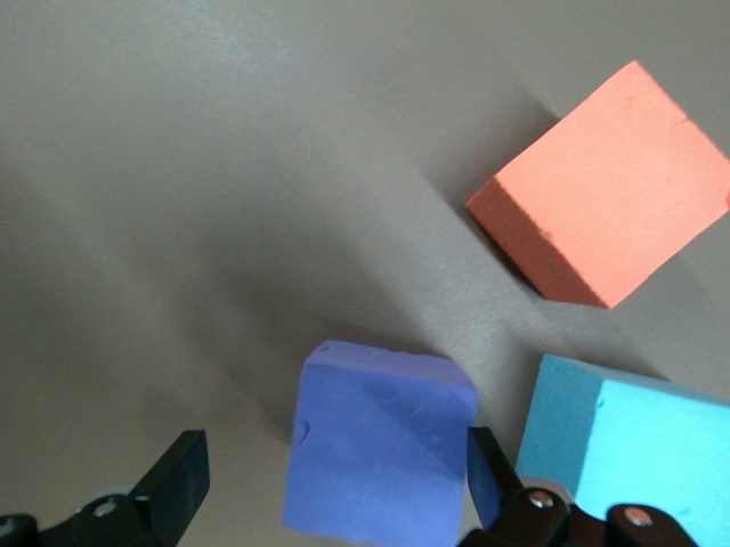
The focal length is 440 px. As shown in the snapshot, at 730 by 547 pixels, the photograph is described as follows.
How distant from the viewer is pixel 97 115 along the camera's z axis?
21.0cm

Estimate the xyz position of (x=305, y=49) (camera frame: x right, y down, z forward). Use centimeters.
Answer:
(-3.0, -10.7, 20.8)

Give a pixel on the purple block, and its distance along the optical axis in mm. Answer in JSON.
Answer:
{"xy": [382, 439], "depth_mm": 146}

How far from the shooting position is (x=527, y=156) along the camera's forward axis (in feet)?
0.481

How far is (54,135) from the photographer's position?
211 millimetres

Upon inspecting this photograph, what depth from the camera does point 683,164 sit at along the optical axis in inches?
5.66

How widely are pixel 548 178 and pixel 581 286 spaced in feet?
0.129

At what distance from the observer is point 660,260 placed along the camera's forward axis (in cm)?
14.3

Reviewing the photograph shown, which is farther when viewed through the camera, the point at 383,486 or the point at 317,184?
the point at 317,184

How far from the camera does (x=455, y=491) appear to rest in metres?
0.144

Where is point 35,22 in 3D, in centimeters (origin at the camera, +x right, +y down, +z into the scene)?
(-16.1, -12.3, 21.3)

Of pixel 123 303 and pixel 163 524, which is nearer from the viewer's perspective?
pixel 163 524

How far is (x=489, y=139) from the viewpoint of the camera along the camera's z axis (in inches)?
8.00

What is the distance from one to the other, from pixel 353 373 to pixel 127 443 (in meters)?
0.131

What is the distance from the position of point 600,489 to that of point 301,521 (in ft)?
0.324

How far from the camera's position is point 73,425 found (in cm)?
20.7

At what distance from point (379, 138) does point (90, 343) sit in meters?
0.167

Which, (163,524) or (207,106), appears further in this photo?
(207,106)
